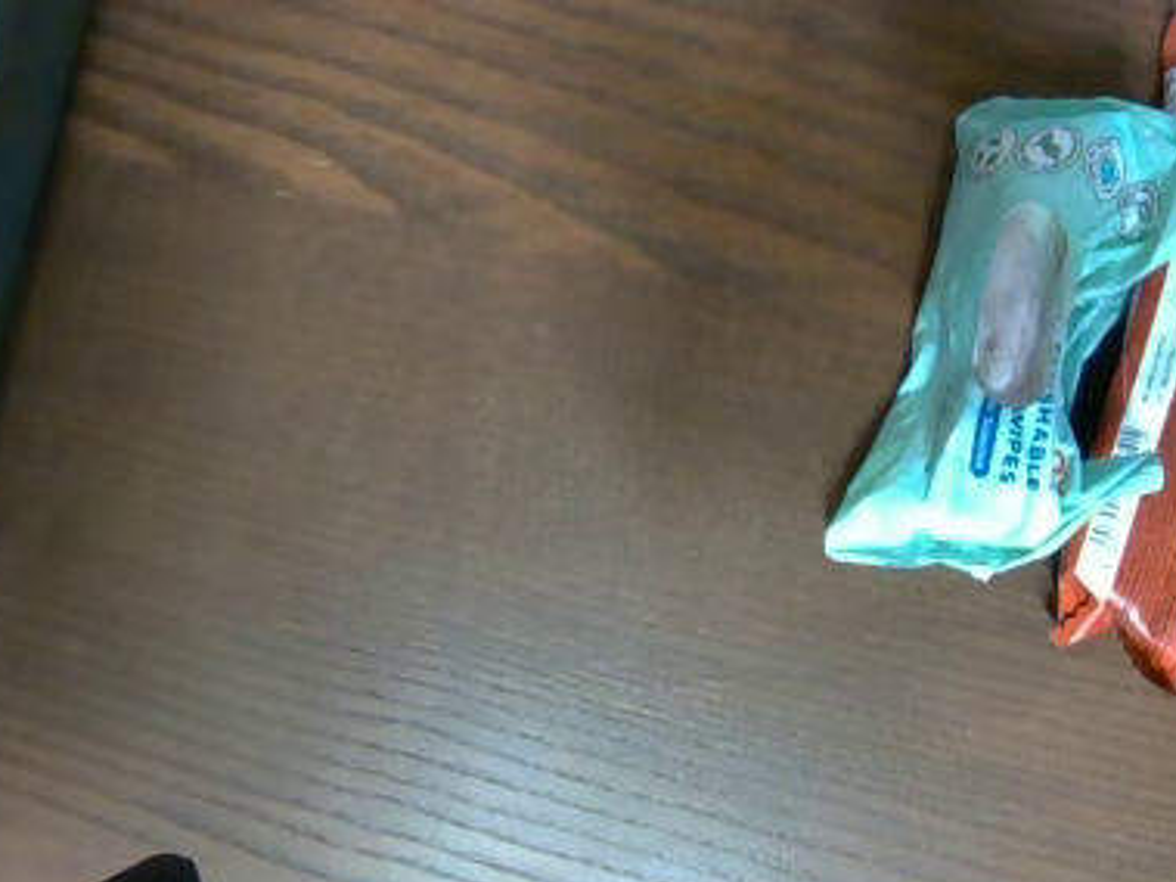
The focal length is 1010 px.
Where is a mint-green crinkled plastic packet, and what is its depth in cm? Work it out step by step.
Pixel: (1096, 187)
Opposite edges: (973, 572), (1121, 105)
Size in pixels = sqrt((1121 - 973)^2 + (572 - 105)^2) = 490 px
Actual size: about 10.9 cm
Depth = focal length * actual size / size in pixels = 1010 * 10.9 / 490 = 22.5 cm
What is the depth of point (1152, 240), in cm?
22.8
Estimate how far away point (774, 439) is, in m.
0.27
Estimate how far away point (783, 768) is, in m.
0.27
